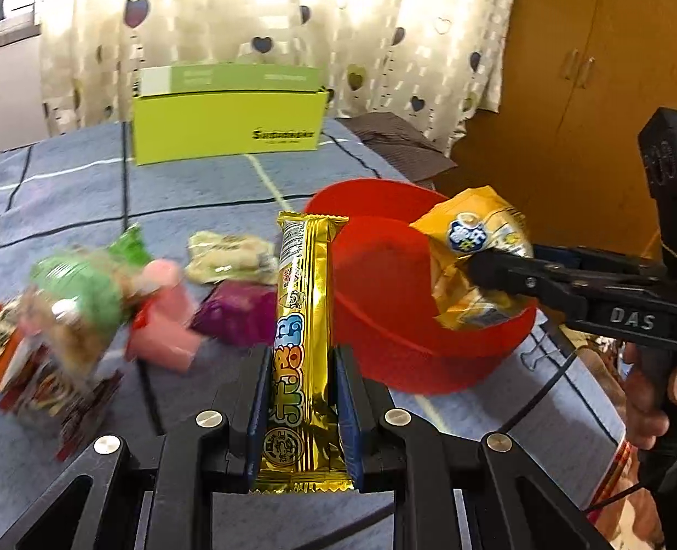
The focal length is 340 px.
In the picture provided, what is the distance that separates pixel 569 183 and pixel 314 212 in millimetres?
868

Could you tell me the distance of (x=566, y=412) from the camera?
241 millimetres

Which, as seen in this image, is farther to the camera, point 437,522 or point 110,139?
point 110,139

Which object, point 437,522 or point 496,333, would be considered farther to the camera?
point 496,333

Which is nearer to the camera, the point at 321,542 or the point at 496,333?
the point at 321,542

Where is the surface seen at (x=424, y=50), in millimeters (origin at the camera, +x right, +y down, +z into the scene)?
(262, -627, 777)

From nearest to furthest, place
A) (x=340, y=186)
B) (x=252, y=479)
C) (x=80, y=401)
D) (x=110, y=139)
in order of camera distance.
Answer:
(x=252, y=479) → (x=80, y=401) → (x=340, y=186) → (x=110, y=139)

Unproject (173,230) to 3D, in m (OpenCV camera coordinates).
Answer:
(-0.155, -0.043, 0.289)

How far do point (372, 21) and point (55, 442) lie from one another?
967 millimetres

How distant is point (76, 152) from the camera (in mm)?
356

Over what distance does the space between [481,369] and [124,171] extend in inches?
17.11

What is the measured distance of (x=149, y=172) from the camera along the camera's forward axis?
0.355m

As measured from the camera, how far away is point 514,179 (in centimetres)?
92.6

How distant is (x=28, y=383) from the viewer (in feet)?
0.454

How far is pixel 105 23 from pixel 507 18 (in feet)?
3.500

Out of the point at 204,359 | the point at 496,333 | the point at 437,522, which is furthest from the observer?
the point at 496,333

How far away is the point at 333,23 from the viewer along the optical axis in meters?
0.633

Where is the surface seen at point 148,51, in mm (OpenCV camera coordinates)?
(-358, -443, 473)

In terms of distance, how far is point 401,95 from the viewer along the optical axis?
892mm

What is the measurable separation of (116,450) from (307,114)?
0.471m

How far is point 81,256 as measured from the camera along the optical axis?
0.155 metres

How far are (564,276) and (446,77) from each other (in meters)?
0.922

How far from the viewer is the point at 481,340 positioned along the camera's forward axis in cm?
27.2
